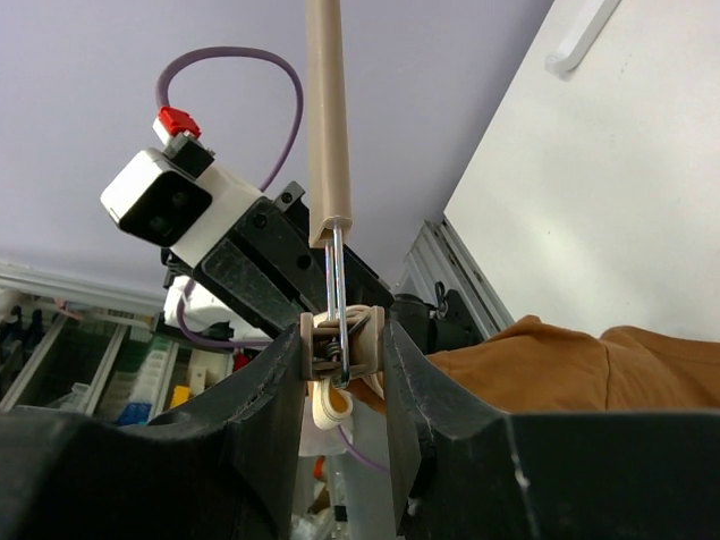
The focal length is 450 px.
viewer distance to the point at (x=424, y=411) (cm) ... 7.6
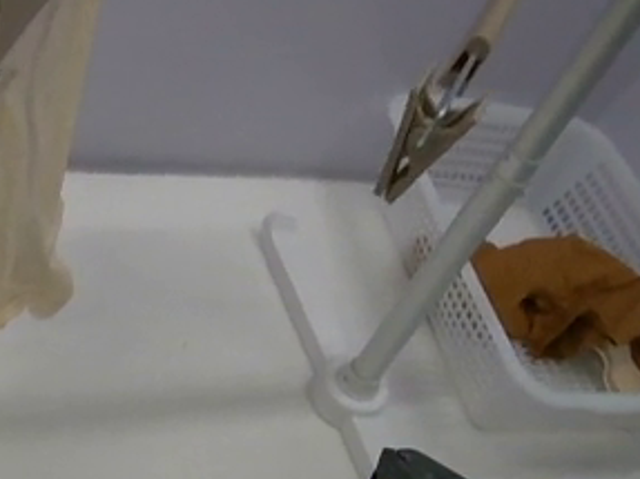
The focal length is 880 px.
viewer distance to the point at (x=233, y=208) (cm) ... 82.7
